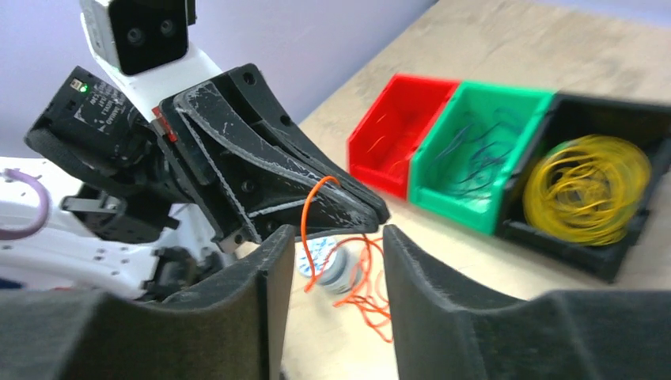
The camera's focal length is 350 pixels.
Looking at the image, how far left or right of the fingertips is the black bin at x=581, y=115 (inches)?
Roughly 11.0 inches right.

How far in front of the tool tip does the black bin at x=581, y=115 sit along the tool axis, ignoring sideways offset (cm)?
About 23.8 centimeters, forward only.

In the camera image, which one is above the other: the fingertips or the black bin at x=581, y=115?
In the camera image, the black bin at x=581, y=115 is above the fingertips.

